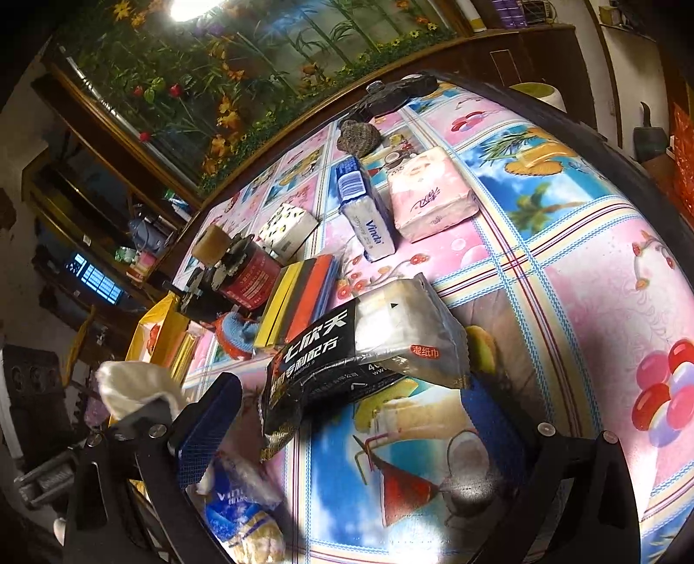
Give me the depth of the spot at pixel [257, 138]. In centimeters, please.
Around 118.3 cm.
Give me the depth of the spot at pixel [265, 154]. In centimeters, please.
Around 118.6 cm.
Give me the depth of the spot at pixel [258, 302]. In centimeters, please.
Around 23.1 cm.
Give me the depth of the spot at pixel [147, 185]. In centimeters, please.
Around 127.4 cm.
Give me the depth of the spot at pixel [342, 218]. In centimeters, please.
Around 25.7 cm.
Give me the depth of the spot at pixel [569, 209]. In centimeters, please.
Around 11.3 cm.
